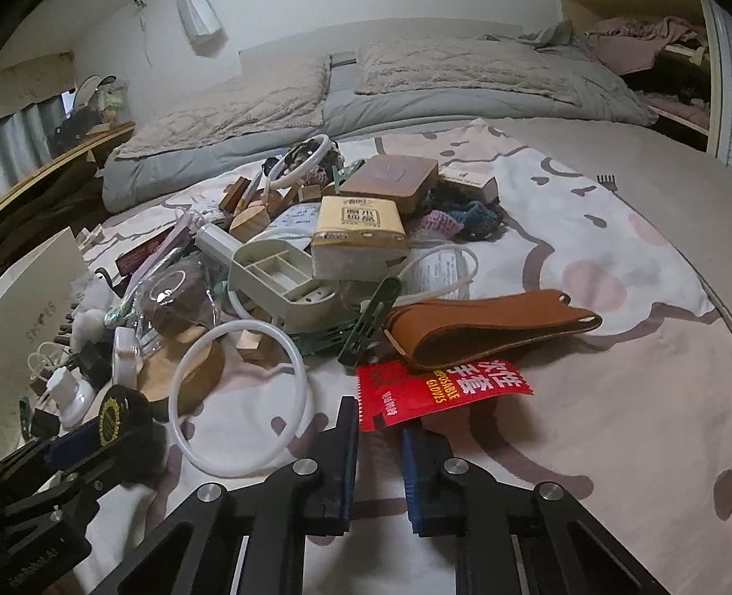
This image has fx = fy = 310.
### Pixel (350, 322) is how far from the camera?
16.8 cm

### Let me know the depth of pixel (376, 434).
12.0 cm

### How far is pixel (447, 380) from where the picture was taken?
11.4 cm

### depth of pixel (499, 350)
12.5 cm

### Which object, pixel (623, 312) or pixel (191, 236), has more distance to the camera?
pixel (191, 236)

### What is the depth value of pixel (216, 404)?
15.1 cm

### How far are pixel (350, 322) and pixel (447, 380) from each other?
6.9 cm

